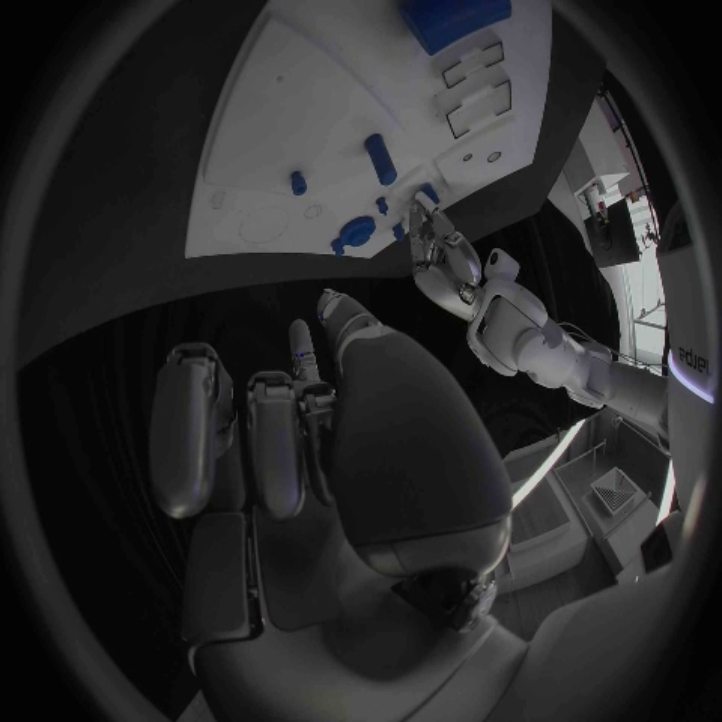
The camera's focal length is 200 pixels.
Does the spot at [447, 208] lie farther from the camera than the spot at [274, 229]?
a) Yes
b) No
Answer:
a) Yes
In three-dimensional space, how far apart are the spot at [283, 170] and the spot at [476, 181]?
a) 305 millimetres
b) 589 millimetres
Answer:
a) 305 millimetres
For the spot at [354, 172] and the spot at [476, 181], whose distance to the camera is larger?
a) the spot at [476, 181]
b) the spot at [354, 172]
Answer:
a) the spot at [476, 181]
What's the depth of the spot at [436, 148] in this frame?
a) 508 millimetres
b) 296 millimetres
c) 172 millimetres
Answer:
c) 172 millimetres
Tell me if the spot at [312, 185] is farther away than the spot at [283, 170].
a) Yes
b) No
Answer:
a) Yes
Q: distance between the spot at [447, 208] and the spot at [274, 229]?
a) 36 millimetres
b) 328 millimetres
c) 76 millimetres
d) 158 millimetres
Answer:
b) 328 millimetres
Could you tell me how far apart the spot at [436, 148] and the spot at [312, 185] really are?
a) 80 millimetres
b) 149 millimetres
Answer:
b) 149 millimetres
